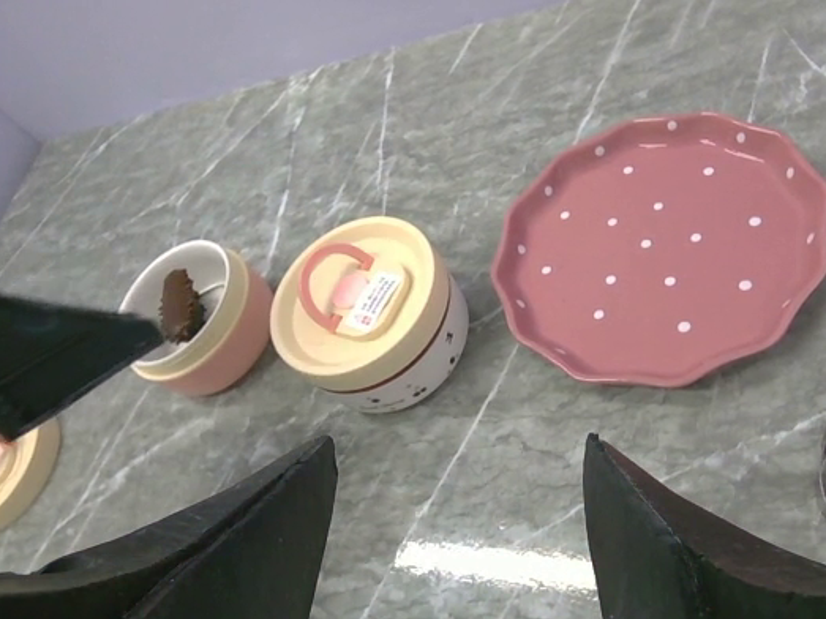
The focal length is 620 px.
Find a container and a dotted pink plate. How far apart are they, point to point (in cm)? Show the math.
Container: at (368, 319), depth ≈ 36.6 cm
Dotted pink plate: at (664, 251), depth ≈ 37.7 cm
Difference in the image plane ≈ 18.2 cm
Depth difference = 37.7 - 36.6 = 1.1 cm
Total distance = √(difference in the image plane² + depth difference²) = √(18.2² + 1.1²) = 18.2 cm
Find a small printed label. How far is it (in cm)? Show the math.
Location: (382, 285)
Edge pixels: (356, 329), (390, 273)
Size in pixels = √((390 - 356)² + (329 - 273)²) = 66 px
Actual size ≈ 4.0 cm
Depth = focal length · actual size / size in pixels = 620 · 4.0 / 66 = 37.6 cm
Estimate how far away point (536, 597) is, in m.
0.326
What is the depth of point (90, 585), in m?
0.060
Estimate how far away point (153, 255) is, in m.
0.601
